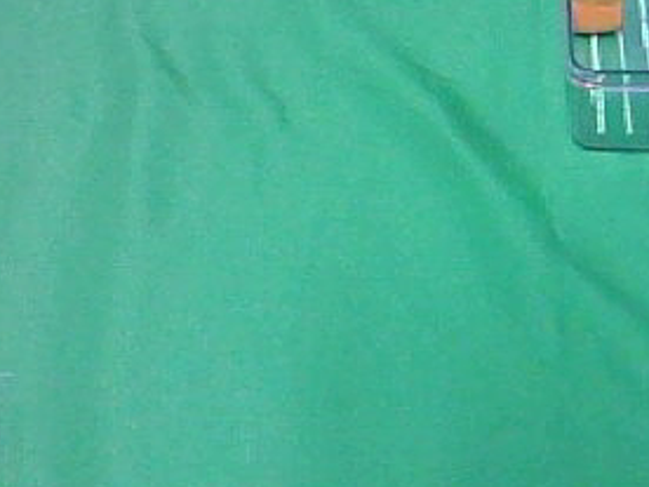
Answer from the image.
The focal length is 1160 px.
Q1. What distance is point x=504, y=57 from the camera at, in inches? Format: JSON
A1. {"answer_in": 18.8}

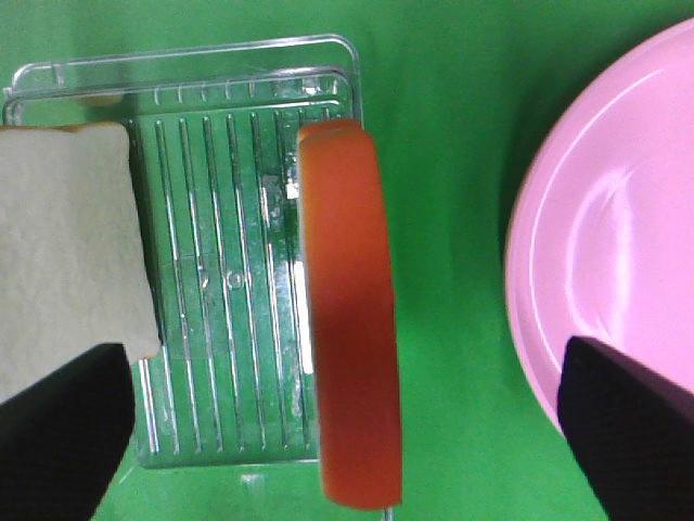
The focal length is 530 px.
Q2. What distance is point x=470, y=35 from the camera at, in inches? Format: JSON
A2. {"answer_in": 9.4}

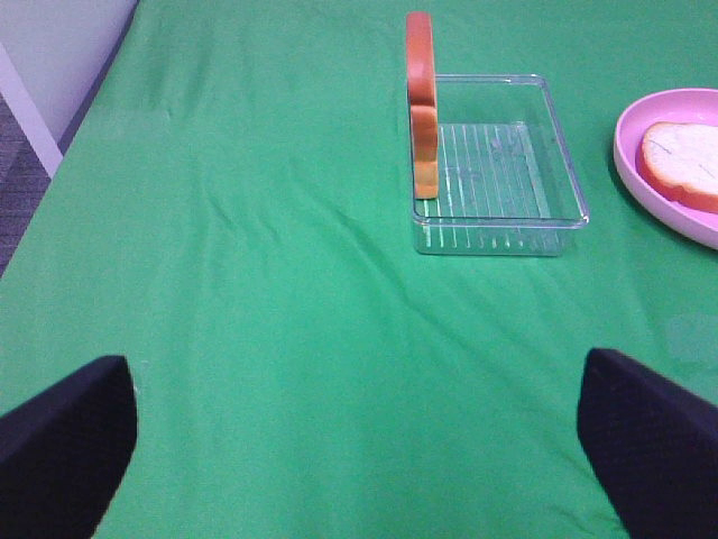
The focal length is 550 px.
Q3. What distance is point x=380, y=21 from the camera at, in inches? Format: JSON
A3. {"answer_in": 27.2}

